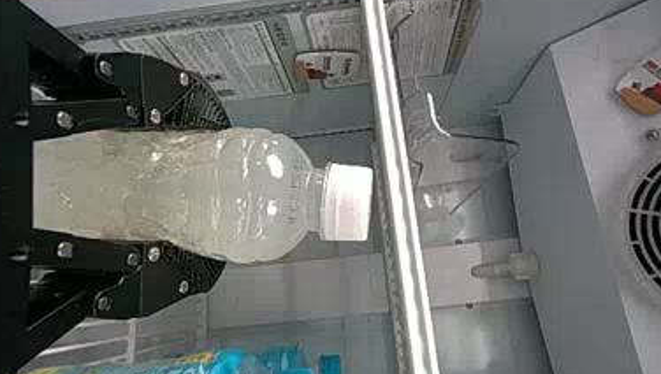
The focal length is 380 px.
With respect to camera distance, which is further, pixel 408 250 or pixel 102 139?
pixel 408 250

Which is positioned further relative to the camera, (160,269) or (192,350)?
(192,350)

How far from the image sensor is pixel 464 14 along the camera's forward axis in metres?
0.351

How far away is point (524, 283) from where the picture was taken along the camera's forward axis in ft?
1.684

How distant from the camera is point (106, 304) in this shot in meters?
0.119

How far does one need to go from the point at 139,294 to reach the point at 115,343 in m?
0.313

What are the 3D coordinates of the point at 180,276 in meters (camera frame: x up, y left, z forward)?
(-0.032, 0.054, 0.142)

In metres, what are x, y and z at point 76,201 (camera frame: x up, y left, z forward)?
(-0.005, 0.088, 0.138)

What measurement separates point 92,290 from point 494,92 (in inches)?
20.06

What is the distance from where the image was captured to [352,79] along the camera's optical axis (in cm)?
44.9

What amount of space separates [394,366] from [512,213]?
0.920ft

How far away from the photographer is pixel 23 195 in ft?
0.291

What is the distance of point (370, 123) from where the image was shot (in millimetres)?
570

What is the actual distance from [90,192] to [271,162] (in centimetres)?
6.3

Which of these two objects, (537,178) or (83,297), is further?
(537,178)

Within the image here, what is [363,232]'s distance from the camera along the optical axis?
0.477ft

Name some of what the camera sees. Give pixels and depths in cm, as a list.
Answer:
- white cap (347,202): 14.3 cm
- pale shelf bar (401,194): 23.3 cm

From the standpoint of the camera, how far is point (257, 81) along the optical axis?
1.453ft
